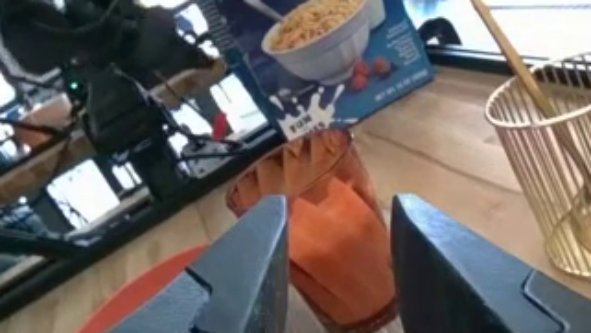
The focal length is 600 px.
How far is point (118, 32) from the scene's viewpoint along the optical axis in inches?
22.68

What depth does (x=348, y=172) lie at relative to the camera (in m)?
0.382

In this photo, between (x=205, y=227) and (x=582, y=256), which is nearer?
(x=582, y=256)

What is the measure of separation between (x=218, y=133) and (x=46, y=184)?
0.232 meters

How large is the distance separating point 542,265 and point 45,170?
1.930 ft

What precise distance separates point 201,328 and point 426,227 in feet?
0.136

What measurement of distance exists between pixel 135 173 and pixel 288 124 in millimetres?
211

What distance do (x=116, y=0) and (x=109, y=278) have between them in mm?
341

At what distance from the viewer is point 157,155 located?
0.766 m

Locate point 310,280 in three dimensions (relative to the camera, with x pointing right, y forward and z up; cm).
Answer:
(0.9, 39.8, -7.4)

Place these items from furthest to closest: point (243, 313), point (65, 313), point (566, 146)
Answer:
point (65, 313)
point (566, 146)
point (243, 313)

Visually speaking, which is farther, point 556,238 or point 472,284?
point 556,238

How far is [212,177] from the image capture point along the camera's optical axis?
809 mm

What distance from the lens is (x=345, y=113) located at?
780 millimetres

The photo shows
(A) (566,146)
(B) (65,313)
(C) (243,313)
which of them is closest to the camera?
(C) (243,313)

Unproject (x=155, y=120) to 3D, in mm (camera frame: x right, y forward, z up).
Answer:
(-175, 740, 58)

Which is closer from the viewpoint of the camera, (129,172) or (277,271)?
(277,271)

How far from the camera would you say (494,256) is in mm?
80

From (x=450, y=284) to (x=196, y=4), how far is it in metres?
0.668

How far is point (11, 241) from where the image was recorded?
75.0 cm

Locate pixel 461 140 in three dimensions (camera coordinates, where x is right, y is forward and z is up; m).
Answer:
(0.170, 0.617, 0.027)

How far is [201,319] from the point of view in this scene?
0.063 m

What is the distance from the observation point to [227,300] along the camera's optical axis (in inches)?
2.65
